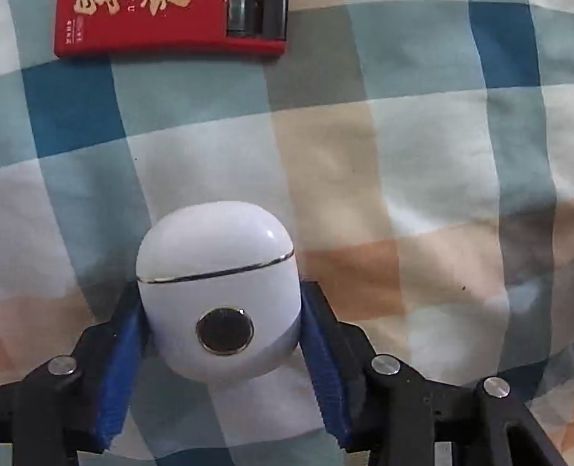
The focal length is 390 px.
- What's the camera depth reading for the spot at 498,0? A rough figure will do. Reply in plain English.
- The depth is 10 centimetres.
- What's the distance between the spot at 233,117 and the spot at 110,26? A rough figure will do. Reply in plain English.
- Estimated: 4 centimetres.
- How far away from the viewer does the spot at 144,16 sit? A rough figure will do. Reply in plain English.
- It's 9 centimetres away.
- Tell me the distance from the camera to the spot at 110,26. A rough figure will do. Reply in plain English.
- Close to 9 centimetres.
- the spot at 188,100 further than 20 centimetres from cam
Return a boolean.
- false
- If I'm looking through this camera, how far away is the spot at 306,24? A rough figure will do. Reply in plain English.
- The spot at 306,24 sits about 10 centimetres away.
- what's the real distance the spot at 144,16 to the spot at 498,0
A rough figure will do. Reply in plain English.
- About 11 centimetres, straight-line.
